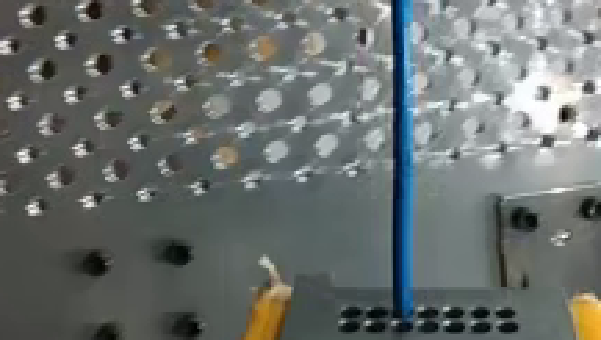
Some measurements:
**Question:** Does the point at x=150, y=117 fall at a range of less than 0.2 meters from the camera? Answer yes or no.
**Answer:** no

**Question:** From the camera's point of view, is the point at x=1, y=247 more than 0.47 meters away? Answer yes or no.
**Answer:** no

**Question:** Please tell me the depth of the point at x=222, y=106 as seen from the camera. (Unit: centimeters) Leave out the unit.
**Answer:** 33.1

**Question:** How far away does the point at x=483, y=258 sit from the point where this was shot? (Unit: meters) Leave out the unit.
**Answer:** 0.340

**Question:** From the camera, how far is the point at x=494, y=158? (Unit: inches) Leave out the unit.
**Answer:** 13.2

